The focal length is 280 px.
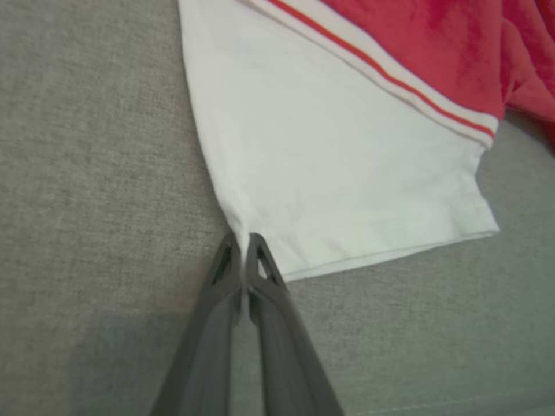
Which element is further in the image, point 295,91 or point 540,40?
point 540,40

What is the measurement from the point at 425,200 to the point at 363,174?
0.031 meters

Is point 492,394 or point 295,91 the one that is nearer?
point 295,91

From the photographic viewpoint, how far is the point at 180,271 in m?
0.088

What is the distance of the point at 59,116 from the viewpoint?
0.079 m

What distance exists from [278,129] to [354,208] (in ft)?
0.138

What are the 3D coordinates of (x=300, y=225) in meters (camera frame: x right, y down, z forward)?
(0.008, 0.006, 0.104)

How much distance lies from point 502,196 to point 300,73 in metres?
0.127

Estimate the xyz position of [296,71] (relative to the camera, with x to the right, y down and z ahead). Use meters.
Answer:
(0.008, -0.054, 0.114)

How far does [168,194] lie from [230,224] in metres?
0.022

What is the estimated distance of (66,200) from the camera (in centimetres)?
7.7

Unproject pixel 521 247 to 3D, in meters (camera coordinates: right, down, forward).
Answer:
(0.129, 0.021, 0.160)

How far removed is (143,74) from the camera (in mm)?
91

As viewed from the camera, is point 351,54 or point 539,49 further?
point 539,49

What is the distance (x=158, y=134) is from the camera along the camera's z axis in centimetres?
9.0

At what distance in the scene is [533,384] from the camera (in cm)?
15.3

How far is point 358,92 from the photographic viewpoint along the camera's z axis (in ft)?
0.414

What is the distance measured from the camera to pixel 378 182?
0.121 meters

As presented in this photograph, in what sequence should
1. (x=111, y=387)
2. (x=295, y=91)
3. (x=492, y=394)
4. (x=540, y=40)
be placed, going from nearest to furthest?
(x=111, y=387), (x=295, y=91), (x=492, y=394), (x=540, y=40)

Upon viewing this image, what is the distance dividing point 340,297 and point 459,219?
0.067 metres

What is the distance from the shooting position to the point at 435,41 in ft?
0.481

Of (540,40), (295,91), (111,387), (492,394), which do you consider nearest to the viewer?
(111,387)

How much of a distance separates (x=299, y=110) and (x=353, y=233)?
0.169ft
